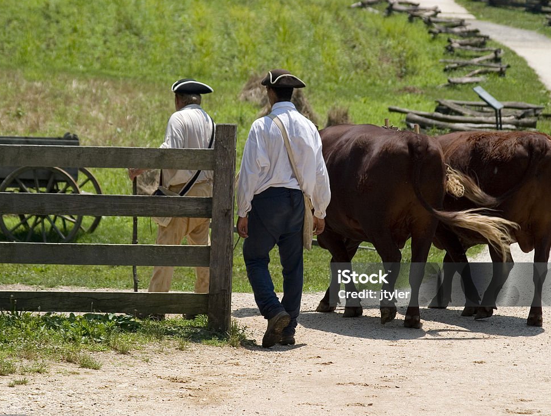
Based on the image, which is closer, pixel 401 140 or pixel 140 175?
pixel 401 140

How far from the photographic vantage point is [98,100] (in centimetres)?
4103

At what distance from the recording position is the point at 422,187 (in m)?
14.8

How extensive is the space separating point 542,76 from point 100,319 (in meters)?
42.7

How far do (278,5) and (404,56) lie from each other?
7707mm

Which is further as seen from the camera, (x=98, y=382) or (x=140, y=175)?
(x=140, y=175)

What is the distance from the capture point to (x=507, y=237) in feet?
48.3

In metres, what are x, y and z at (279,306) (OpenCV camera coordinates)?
(0.03, 0.76, 12.85)

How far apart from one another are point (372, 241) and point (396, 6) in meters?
60.0

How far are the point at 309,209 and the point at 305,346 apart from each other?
3.56ft

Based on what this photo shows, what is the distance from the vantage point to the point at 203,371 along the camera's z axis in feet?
36.5

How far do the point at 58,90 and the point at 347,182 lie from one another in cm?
2697

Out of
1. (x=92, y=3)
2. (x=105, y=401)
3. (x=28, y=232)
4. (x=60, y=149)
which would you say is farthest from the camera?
(x=92, y=3)

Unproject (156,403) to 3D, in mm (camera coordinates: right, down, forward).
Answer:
(-686, 1123, 9614)

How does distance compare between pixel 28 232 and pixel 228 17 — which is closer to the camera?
pixel 28 232

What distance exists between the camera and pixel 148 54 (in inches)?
2076

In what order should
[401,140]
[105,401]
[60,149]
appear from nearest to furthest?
1. [105,401]
2. [60,149]
3. [401,140]

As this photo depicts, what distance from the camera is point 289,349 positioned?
12951mm

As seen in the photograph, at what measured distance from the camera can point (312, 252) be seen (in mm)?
25968

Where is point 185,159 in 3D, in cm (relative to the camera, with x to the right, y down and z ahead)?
(-69, -37, 1276)

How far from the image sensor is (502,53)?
60.4 meters

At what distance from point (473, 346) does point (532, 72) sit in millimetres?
41993

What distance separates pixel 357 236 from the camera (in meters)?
16.2
